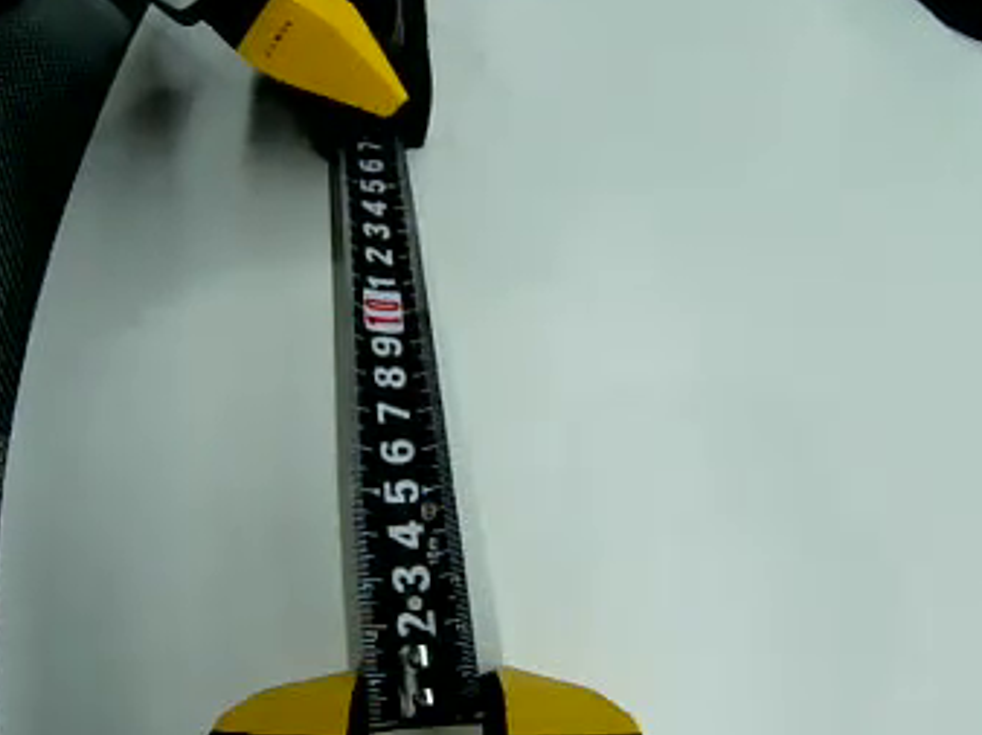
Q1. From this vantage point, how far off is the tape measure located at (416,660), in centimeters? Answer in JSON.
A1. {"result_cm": 10.8}

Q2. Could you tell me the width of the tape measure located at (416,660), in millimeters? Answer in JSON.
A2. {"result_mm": 22}

